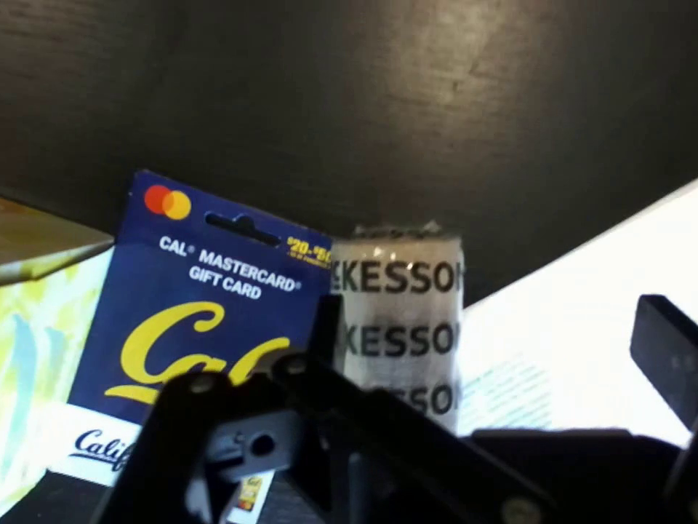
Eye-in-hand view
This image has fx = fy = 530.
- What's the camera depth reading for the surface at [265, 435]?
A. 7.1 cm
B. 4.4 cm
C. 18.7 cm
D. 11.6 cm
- D. 11.6 cm
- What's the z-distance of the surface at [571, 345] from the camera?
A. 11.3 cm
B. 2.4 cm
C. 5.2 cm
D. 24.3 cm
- D. 24.3 cm
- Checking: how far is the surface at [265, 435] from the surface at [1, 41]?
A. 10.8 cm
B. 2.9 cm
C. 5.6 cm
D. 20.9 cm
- D. 20.9 cm
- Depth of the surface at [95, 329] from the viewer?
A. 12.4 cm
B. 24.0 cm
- B. 24.0 cm
